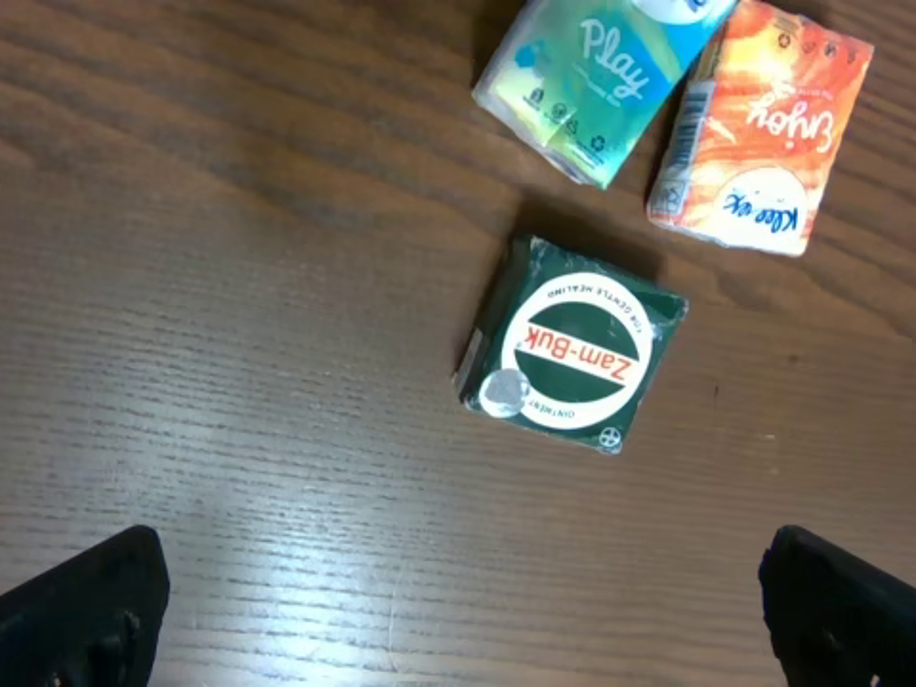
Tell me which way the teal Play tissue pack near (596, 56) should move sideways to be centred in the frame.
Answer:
left
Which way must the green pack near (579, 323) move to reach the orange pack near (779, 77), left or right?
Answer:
right
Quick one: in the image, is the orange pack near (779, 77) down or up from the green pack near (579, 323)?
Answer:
up
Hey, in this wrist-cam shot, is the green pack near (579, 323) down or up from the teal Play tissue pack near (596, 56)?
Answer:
down
